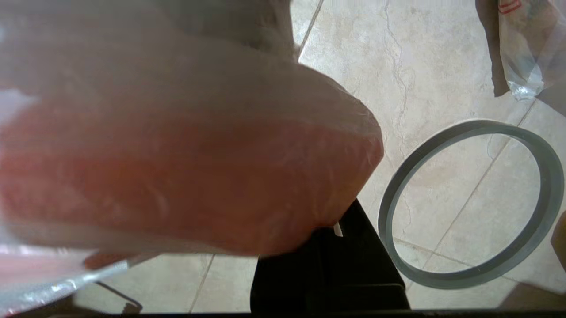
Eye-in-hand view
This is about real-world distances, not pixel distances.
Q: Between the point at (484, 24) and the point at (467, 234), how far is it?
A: 11.1 inches.
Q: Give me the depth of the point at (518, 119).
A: 14.1 inches.
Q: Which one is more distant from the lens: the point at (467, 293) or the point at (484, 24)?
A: The point at (467, 293).
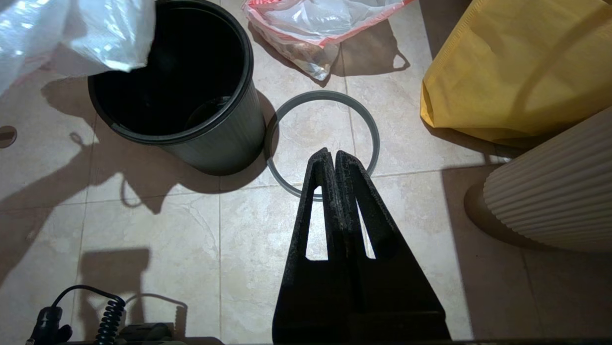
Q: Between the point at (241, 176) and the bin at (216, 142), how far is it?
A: 7.5 inches.
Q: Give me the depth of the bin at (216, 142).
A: 20.7 inches.
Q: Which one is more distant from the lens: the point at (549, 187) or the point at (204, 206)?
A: The point at (204, 206).
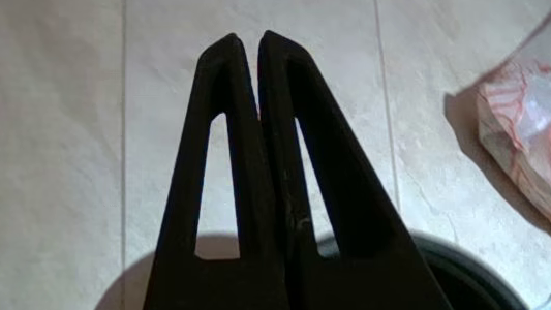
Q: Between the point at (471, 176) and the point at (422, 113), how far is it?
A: 3.6 inches.
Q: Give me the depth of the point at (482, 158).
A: 32.5 inches.
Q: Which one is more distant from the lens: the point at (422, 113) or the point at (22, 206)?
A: The point at (422, 113).
